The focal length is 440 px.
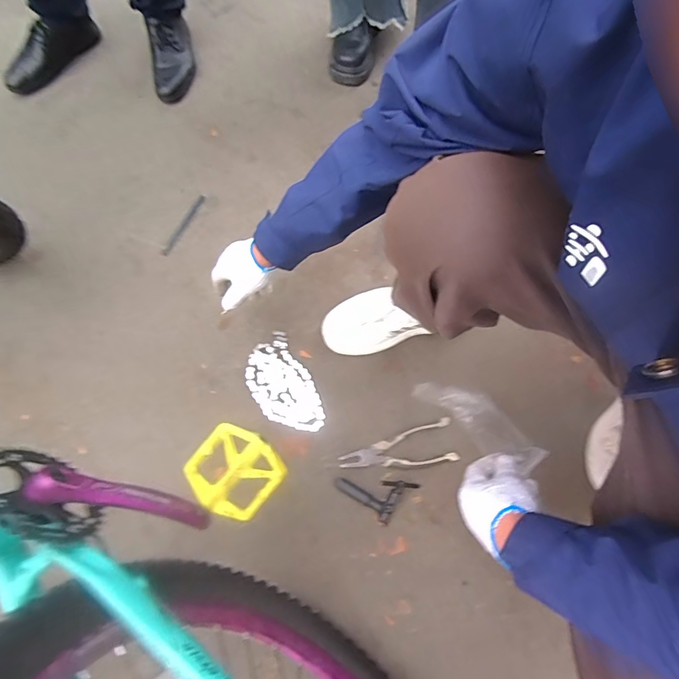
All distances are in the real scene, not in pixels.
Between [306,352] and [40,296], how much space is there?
524 mm

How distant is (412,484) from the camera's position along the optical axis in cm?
73.3

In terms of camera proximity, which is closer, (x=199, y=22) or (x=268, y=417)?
(x=268, y=417)

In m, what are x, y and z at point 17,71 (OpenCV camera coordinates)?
(-0.769, -0.641, 1.018)

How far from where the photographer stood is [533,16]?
218 mm

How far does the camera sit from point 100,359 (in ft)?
2.70

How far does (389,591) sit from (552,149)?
66.9 centimetres

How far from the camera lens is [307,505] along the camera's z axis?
737 millimetres

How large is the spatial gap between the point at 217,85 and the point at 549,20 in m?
0.99

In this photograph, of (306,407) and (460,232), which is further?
(306,407)

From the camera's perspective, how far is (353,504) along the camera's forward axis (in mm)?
740

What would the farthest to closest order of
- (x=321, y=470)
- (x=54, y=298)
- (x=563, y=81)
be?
(x=54, y=298)
(x=321, y=470)
(x=563, y=81)

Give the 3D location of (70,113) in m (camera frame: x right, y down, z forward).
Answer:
(-0.628, -0.528, 0.999)

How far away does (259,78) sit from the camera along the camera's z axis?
1020 mm

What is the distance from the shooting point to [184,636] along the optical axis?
41.2 cm

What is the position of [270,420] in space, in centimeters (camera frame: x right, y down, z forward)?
(-11.9, 14.0, 76.7)

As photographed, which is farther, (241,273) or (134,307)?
(134,307)

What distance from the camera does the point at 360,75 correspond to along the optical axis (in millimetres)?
971

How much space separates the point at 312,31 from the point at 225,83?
0.27 metres

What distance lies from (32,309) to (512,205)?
0.88 meters

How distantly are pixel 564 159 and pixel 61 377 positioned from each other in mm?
868

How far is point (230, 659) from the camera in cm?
67.3

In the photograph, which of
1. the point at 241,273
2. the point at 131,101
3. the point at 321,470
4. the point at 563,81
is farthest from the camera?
the point at 131,101
